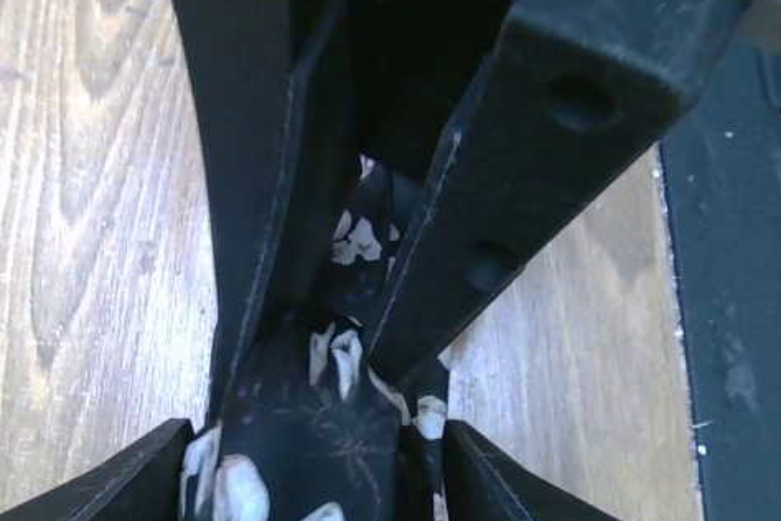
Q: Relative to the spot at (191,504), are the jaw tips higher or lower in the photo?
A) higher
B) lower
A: A
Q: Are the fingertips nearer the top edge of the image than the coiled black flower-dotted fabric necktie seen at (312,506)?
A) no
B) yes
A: B
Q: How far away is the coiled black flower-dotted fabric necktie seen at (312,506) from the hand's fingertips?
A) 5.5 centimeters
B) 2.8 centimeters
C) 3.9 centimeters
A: C
